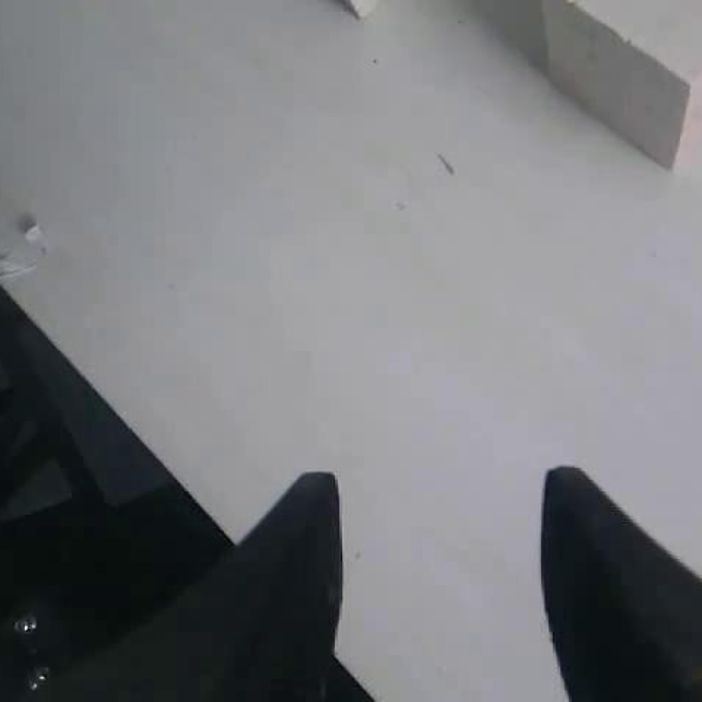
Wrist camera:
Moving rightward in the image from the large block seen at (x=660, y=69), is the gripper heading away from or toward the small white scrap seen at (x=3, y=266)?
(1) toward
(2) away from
2
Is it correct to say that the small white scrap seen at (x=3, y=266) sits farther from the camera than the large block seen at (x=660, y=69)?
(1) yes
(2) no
1
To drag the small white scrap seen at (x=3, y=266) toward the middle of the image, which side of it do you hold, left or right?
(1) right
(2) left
1
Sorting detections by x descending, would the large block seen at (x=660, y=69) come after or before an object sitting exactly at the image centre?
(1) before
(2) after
1
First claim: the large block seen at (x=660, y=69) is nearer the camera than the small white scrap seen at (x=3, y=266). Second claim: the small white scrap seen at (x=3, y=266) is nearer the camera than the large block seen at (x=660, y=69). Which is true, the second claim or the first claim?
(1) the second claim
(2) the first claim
2
